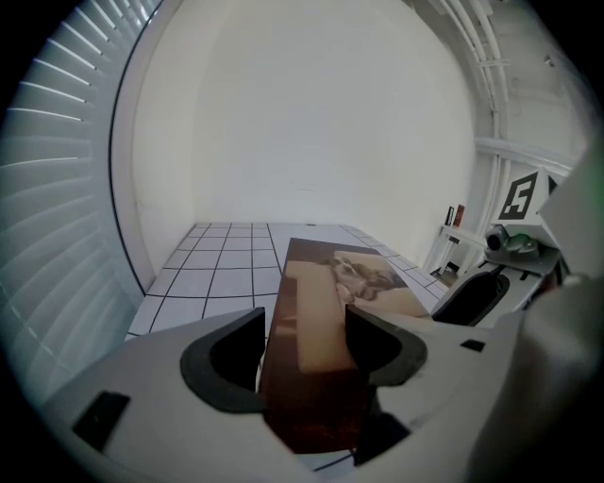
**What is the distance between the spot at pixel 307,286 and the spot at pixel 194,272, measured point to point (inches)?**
8.1

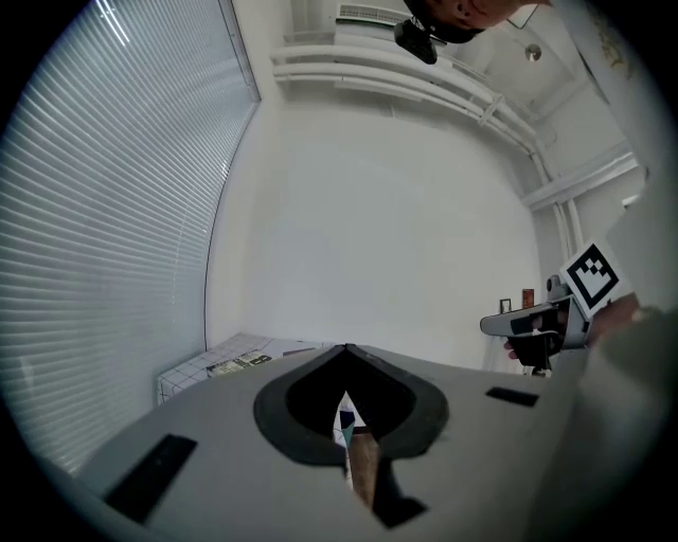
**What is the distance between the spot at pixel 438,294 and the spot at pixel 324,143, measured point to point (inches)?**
53.2

